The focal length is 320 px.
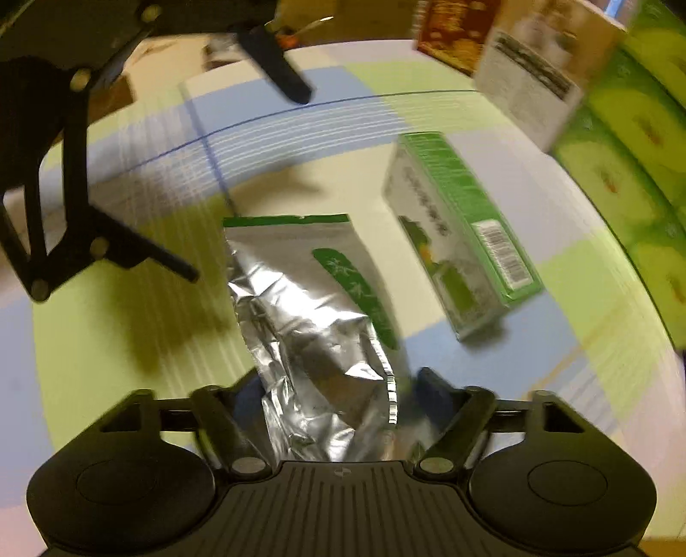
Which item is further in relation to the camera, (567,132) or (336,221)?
(567,132)

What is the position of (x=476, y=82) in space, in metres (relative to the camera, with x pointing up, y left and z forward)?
(0.262, -0.165, 0.303)

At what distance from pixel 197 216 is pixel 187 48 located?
1.204 m

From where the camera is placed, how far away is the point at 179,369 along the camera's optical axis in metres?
0.154

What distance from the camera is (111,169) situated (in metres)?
0.207

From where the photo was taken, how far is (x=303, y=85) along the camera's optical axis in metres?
0.141

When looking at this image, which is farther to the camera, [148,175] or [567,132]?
[567,132]

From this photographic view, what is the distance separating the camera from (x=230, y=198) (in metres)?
0.202

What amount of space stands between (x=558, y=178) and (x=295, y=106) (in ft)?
0.885

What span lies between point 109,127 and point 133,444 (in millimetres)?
330

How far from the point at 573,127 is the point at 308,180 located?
10.84 inches

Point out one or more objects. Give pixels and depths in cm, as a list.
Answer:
- pouch (317, 309): 11.8 cm

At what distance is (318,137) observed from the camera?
0.235m

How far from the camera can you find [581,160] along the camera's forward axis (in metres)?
0.240

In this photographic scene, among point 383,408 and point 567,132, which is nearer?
point 383,408

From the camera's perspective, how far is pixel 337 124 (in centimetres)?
24.5

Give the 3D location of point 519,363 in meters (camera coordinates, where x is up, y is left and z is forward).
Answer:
(-0.040, -0.111, 0.175)

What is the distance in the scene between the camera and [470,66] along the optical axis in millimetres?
302
